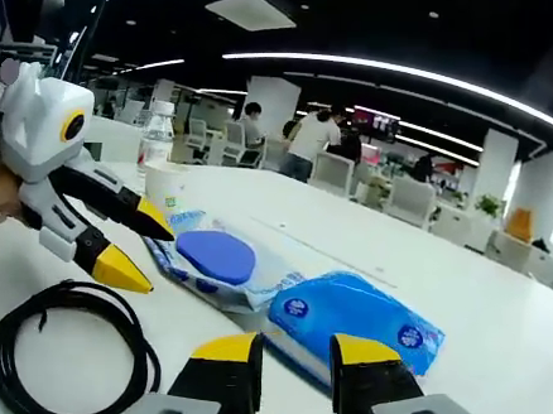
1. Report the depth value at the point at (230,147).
403.1cm
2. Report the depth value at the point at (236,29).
390.9cm
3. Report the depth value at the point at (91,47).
396.9cm
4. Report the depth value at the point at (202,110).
525.1cm
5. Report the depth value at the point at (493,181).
402.4cm
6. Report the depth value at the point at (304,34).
375.9cm
